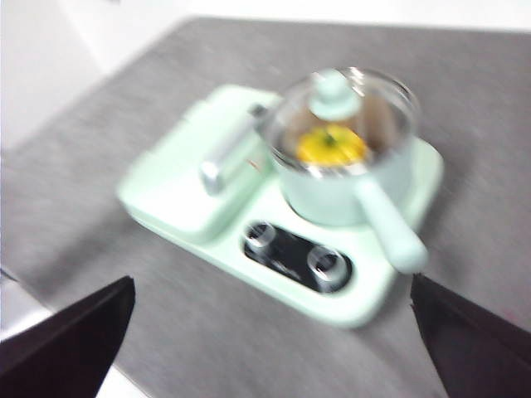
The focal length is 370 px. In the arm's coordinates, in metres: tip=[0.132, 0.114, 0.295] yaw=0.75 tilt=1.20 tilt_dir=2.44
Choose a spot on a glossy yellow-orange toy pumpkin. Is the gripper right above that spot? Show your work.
Glossy yellow-orange toy pumpkin: at (332, 145)
Going straight down, the gripper lands: below the picture
Gap right in the picture ~ 0.024 m
Gap up in the picture ~ 0.277 m
Picture right, in the arm's axes = (cos(yaw), sin(yaw)) = (cos(0.75), sin(0.75)) = (0.732, 0.682)
Picture up, in the arm's axes = (-sin(yaw), cos(yaw)) = (-0.682, 0.732)
Move = gap right * picture right + gap up * picture up = 0.024 * (0.732, 0.682) + 0.277 * (-0.682, 0.732) = (-0.171, 0.219) m
Target = tip + move = (0.132, 0.114) + (-0.171, 0.219) = (-0.039, 0.333) m
Length of the move = sqrt((-0.171)**2 + 0.219**2) = 0.278 m
Lined up (within 0.02 m)? 0.278 >= 0.02, so no
